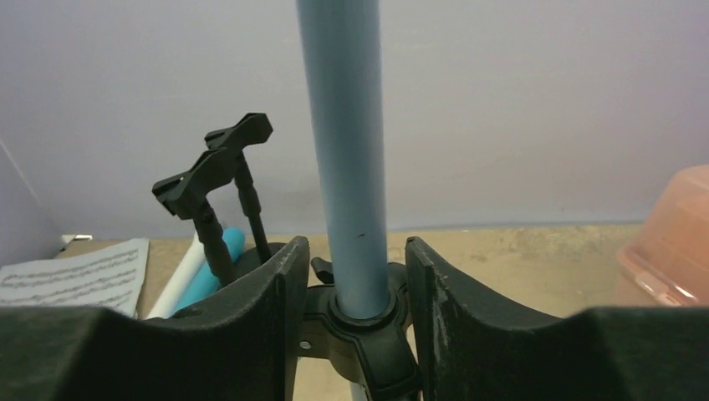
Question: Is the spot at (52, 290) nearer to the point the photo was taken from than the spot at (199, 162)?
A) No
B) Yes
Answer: A

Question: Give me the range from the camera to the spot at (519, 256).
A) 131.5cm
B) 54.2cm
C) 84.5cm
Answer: B

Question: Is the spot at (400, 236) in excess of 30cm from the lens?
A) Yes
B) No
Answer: A

